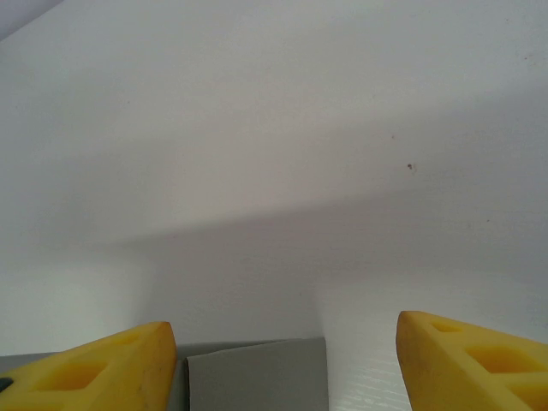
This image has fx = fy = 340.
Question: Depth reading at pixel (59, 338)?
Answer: Around 28.3cm

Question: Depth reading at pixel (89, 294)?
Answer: Around 28.0cm

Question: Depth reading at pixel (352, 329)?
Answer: Around 17.1cm

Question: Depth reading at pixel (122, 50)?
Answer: Around 36.4cm

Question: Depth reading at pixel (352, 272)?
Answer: Around 17.9cm

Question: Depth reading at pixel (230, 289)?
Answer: Around 21.3cm

